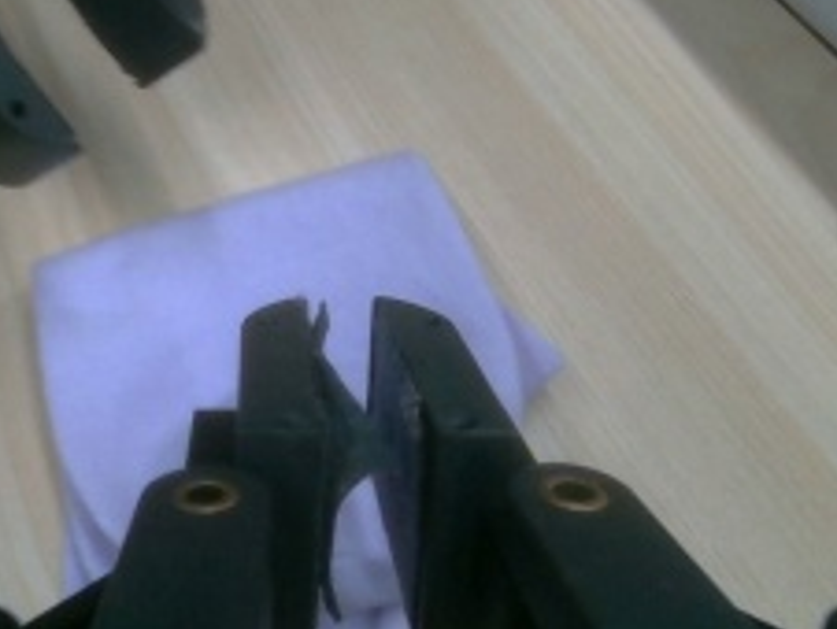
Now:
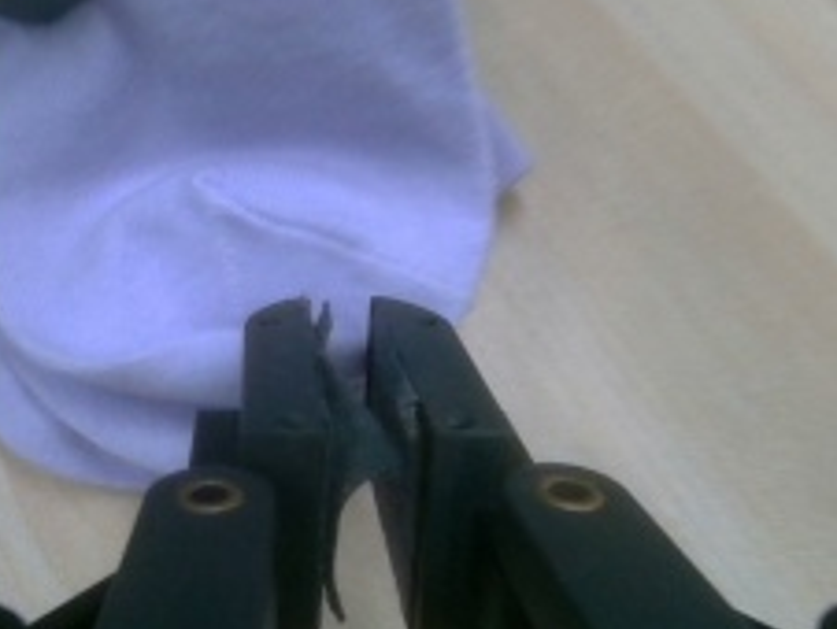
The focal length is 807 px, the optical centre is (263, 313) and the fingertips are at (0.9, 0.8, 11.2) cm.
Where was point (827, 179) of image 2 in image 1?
[742, 288]
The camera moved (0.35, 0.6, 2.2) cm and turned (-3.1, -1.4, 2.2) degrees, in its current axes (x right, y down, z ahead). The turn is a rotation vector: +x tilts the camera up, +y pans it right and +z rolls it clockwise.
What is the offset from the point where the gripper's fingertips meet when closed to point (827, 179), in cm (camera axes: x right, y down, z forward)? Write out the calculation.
In image 1: (742, 288)
Lens distortion: small
With the camera's turn undone = (742, 288) rotated by (3.1, 1.4, -2.2) degrees = (769, 224)
Disparity in x = 769 − 827 = -58 px
Pixels from centre = 769 − 263 = 506 px
Depth = (focal length × move right − pixels from centre × move ahead) / disparity = (807 × 0.35 − 506 × 2.2) / (-58) = (282.45 − 1113.2) / (-58) = -830.75 / (-58) = 14.3 cm
Right of the camera = (x − centre x) × depth / focal length = (827 − 263) × 14.3 / 807 = 10.0 cm
Down from the camera = (y − centre y) × depth / focal length = (179 − 313) × 14.3 / 807 = -2.4 cm
From the fingertips = (right, down, depth) − fingertips = (10.0, -2.4, 14.3) − (0.9, 0.8, 11.2) = (9.1, -3.2, 3.1) cm
Between the fingers? no
